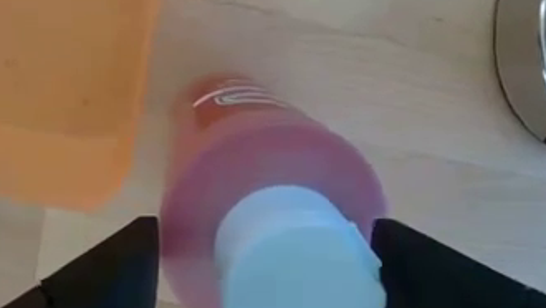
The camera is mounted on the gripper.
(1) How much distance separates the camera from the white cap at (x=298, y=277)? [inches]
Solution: About 3.4 in.
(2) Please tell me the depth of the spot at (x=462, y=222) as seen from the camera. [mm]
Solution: About 273 mm.
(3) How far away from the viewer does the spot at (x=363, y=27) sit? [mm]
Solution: About 244 mm.
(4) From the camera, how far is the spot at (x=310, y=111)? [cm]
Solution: About 24.8 cm.
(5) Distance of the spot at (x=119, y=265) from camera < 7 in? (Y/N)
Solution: Y.
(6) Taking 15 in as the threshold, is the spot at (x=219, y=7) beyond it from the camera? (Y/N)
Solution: N.
